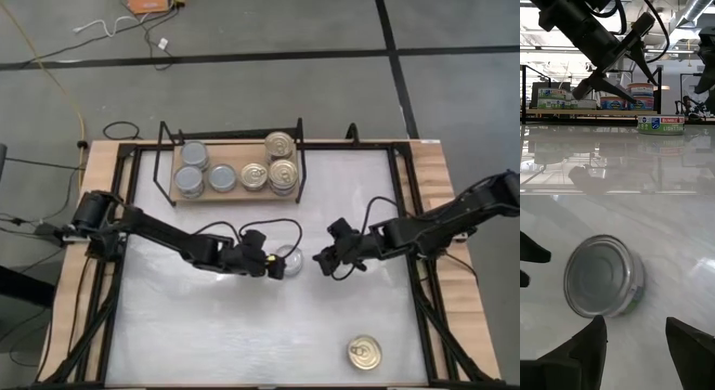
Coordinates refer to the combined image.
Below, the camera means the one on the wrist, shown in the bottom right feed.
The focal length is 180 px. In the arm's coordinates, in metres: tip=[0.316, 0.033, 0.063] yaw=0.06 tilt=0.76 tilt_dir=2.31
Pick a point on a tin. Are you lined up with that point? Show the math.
Tin: pixel (603, 275)
Where the gripper would land if it went straight down: (666, 324)
Gap right in the picture ~ -0.046 m
Gap up in the picture ~ 0.045 m
Picture right, in the arm's axes = (cos(yaw), sin(yaw)) = (cos(0.06), sin(0.06)) = (0.998, 0.060)
Picture up, in the arm's axes = (-sin(yaw), cos(yaw)) = (-0.060, 0.998)
Move = gap right * picture right + gap up * picture up = -0.046 * (0.998, 0.060) + 0.045 * (-0.060, 0.998) = (-0.049, 0.042) m
Goal = tip + move = (0.316, 0.033) + (-0.049, 0.042) = (0.267, 0.075) m
Distance to move = sqrt((-0.049)**2 + 0.042**2) = 0.065 m
Lined up (within 0.02 m)? 0.065 >= 0.02, so no
